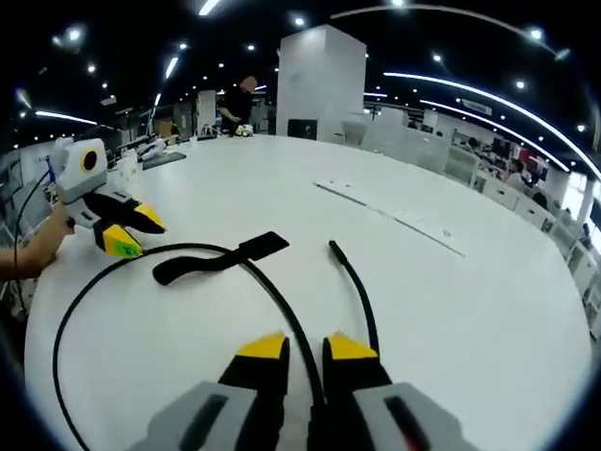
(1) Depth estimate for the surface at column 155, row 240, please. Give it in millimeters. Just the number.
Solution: 213
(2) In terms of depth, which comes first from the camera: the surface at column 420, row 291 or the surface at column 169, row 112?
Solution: surface at column 420, row 291
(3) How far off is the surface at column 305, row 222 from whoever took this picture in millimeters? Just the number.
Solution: 263
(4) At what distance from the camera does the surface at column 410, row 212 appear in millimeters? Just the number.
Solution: 310
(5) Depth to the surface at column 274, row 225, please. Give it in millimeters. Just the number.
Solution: 252
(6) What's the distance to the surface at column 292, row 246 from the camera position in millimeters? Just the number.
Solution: 216
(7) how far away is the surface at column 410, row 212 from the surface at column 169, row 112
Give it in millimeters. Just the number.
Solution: 6941
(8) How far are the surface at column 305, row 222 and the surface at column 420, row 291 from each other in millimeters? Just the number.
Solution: 163
